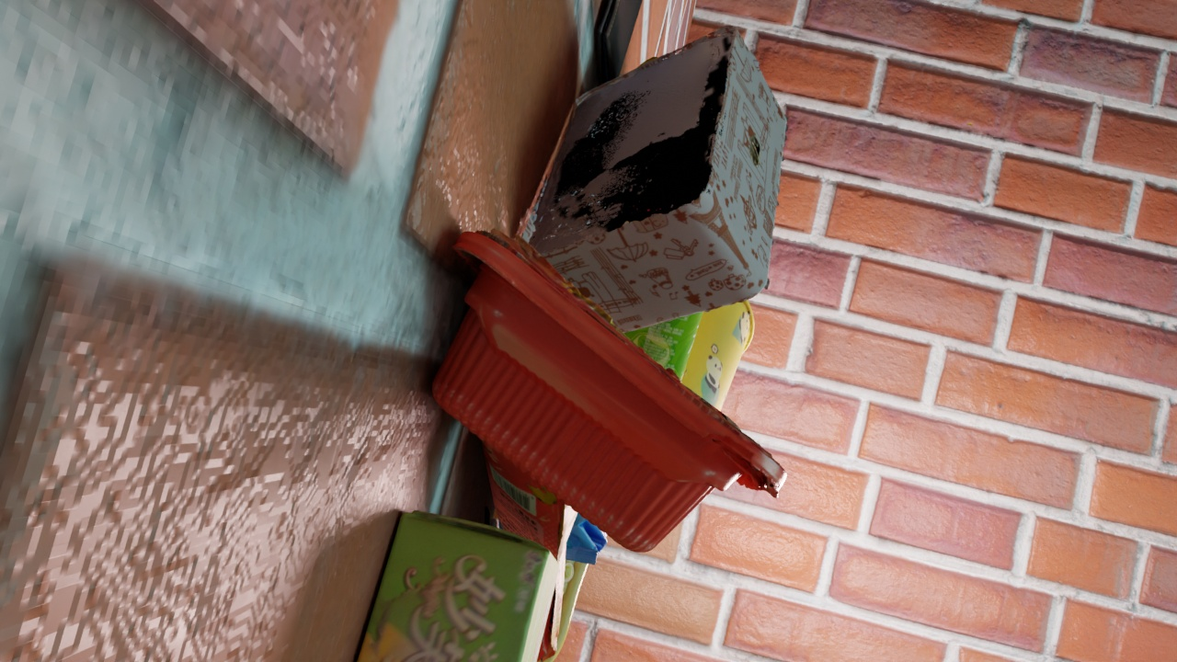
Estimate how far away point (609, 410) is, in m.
0.359
